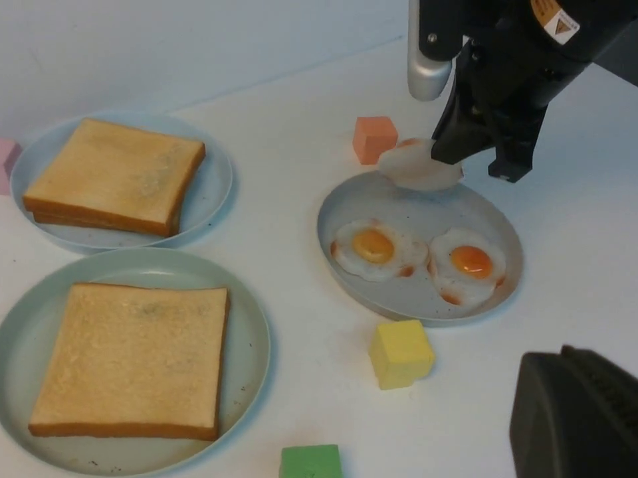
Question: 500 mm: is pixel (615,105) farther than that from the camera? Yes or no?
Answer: yes

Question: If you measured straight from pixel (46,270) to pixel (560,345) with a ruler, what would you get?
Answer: 41.6 cm

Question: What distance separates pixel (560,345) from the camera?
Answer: Roughly 48.5 cm.

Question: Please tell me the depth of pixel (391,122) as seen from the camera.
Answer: Its depth is about 62.5 cm.

